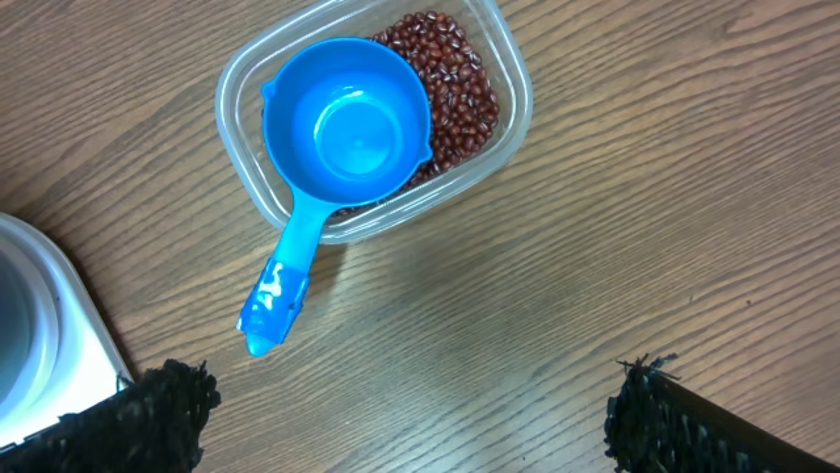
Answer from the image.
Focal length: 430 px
remaining gripper advance to the small blue scoop	0.197 m
the small blue scoop in-plane fingertip correction	0.045 m to the left and 0.031 m up
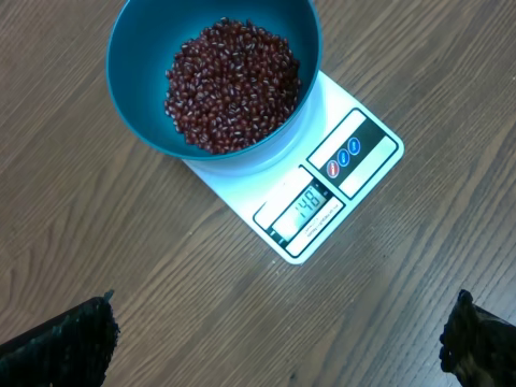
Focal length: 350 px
remaining gripper advance to the display	0.214 m
the blue bowl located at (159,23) in-plane fingertip correction	0.111 m to the left and 0.073 m up
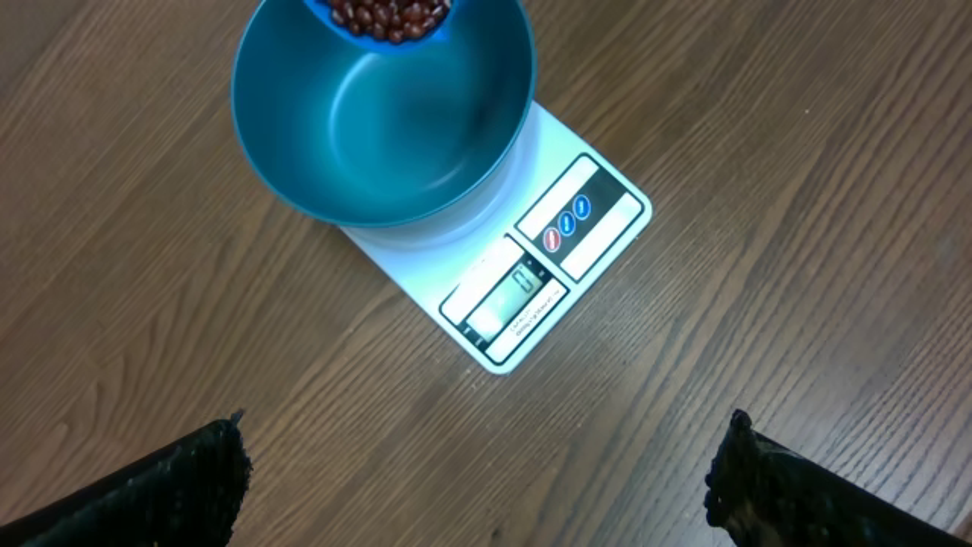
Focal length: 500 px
remaining gripper advance to the white scale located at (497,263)	0.221 m
the blue bowl located at (375,131) in-plane fingertip correction	0.075 m to the left and 0.013 m up
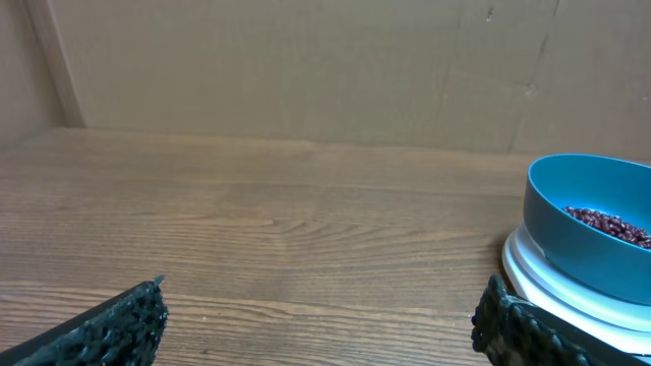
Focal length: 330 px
remaining gripper advance to the blue bowl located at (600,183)	0.248 m
the white scale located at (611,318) in-plane fingertip correction	0.227 m to the right and 0.138 m down
